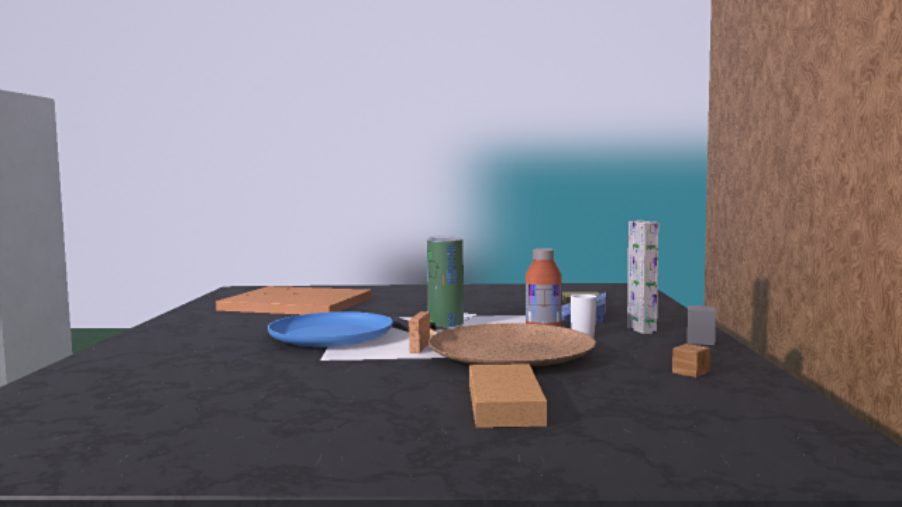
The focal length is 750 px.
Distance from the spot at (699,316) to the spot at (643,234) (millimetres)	136
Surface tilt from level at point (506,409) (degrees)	88
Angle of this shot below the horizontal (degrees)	6
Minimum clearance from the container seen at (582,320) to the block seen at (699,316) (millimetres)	120
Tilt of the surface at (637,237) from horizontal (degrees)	90
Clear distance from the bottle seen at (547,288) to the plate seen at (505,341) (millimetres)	31
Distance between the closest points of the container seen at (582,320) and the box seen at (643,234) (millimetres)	66
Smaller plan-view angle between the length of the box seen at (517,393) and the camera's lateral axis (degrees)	89
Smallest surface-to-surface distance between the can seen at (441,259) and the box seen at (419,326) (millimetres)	85
